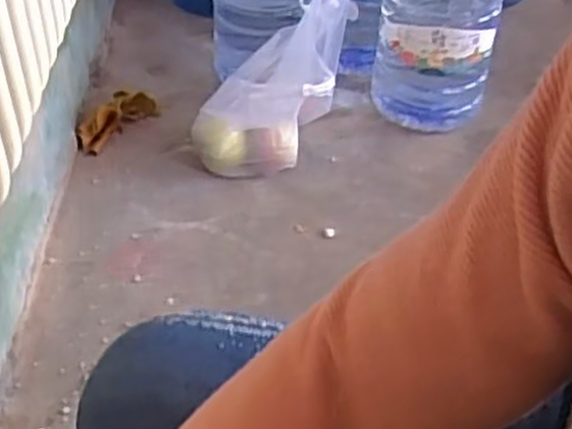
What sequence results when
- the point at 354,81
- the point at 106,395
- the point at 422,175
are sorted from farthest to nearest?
the point at 354,81, the point at 422,175, the point at 106,395

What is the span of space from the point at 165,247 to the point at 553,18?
1212 millimetres

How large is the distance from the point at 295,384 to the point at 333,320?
39 millimetres

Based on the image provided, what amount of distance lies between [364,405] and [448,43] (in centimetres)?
107.5

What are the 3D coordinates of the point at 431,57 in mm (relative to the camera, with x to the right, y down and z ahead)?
(248, -267, 1368)

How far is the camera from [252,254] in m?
1.23

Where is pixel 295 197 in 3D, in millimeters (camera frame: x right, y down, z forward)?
(15, -29, 1333)

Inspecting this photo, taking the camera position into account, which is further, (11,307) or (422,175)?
(422,175)

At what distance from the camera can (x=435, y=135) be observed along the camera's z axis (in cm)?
148.2

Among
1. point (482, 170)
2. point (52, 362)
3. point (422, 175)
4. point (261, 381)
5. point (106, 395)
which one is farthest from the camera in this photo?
point (422, 175)

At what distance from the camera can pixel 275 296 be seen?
3.805 ft

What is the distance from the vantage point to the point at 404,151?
1445mm

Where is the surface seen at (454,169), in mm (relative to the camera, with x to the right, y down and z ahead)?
(296, -79, 1427)

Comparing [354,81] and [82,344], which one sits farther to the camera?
[354,81]

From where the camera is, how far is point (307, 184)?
1366 mm

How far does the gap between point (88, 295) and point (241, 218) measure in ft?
0.89

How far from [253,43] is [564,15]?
0.87 metres

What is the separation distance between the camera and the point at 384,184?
138.1 cm

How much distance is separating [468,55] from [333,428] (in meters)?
1.10

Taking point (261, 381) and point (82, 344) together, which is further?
point (82, 344)

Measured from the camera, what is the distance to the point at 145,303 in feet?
3.77

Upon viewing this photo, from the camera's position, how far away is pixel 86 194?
4.303ft

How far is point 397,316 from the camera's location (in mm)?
349
